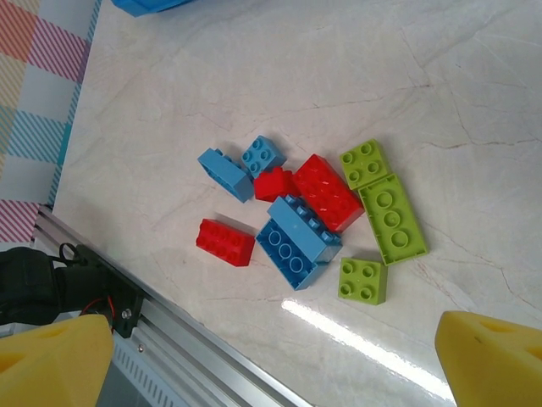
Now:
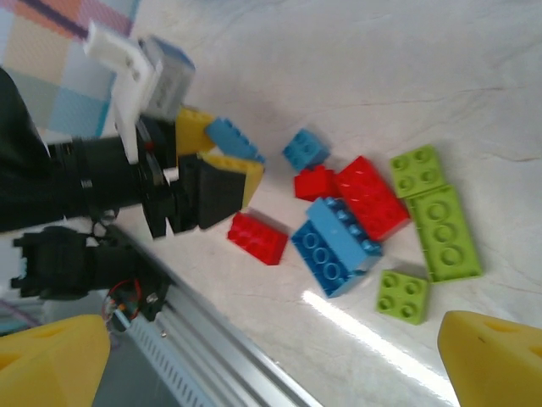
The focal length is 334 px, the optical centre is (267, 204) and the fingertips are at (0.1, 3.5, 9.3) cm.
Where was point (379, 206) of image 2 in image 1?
[334, 199]
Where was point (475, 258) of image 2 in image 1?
[421, 238]
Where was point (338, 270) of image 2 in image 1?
[302, 263]
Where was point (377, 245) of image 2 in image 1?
[336, 236]
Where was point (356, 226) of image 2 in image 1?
[315, 220]
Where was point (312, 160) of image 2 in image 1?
[270, 163]
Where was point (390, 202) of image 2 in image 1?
[344, 194]
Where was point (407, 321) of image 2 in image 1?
[368, 303]
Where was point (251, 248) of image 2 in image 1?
[220, 252]
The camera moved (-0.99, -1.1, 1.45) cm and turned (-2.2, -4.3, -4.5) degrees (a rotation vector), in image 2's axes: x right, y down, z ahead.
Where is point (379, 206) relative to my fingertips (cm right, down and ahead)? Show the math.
Same point in image 1: (334, 199)
Lens distortion: small
With the camera's turn undone = (334, 199) rotated by (2.2, 4.3, 4.5) degrees = (361, 192)
Shift in x = 361 - 379 = -18 px
Pixels from centre = 361 - 267 = 94 px
Depth = (focal length * move right - pixels from centre * move ahead) / shift = (334 * (-0.99) - 94 * 1.45) / (-18) = (-330.66 - 136.3) / (-18) = -466.96 / (-18) = 25.9 cm
Right of the camera = (x - centre x) * depth / focal length = (379 - 267) * 25.9 / 334 = 8.7 cm
Down from the camera = (y - centre y) * depth / focal length = (206 - 204) * 25.9 / 334 = 0.2 cm
From the fingertips = (right, down, depth) - fingertips = (8.7, 0.2, 25.9) - (0.1, 3.5, 9.3) = (8.6, -3.3, 16.6) cm
Between the fingers? no
